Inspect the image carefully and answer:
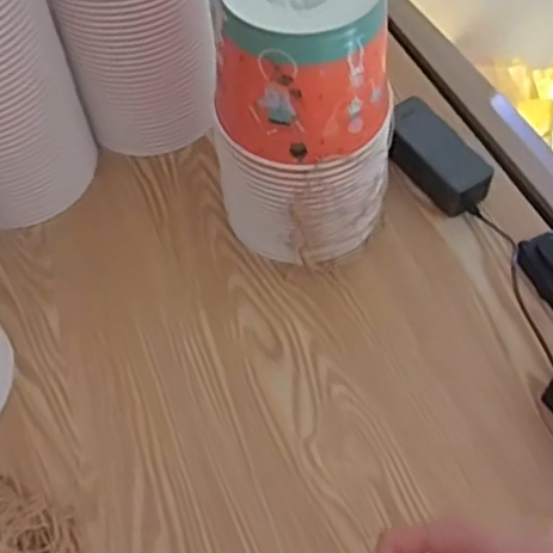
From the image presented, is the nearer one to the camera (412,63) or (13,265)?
(13,265)

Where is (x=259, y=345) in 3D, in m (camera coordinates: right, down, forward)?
(-0.016, 0.065, 0.736)

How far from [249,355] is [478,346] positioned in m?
0.218

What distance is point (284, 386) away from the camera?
28.07 inches

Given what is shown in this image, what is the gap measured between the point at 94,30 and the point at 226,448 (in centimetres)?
41.2

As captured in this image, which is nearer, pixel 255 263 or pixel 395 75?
pixel 255 263

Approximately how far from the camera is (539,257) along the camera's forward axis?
747mm

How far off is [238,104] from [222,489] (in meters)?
0.326

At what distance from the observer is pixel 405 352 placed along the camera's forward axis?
28.71 inches

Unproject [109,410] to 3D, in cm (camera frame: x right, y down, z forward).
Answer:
(-15.2, 12.1, 70.9)

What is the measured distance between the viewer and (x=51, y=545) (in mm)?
630

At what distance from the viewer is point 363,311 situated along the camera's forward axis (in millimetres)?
749

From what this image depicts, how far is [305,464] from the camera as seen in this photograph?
677mm

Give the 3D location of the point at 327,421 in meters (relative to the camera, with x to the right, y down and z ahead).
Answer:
(0.046, 0.128, 0.694)

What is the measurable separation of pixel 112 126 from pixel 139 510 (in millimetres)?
405

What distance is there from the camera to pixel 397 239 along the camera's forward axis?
0.786m

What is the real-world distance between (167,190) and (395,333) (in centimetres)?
29.1

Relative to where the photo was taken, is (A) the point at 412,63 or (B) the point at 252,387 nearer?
(B) the point at 252,387

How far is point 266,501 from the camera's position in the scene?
66.3 centimetres

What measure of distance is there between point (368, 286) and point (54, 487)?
34.1cm

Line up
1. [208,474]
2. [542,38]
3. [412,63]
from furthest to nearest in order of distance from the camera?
[542,38]
[412,63]
[208,474]

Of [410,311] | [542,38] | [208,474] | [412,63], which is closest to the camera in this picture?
[208,474]

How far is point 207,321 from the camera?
752 mm
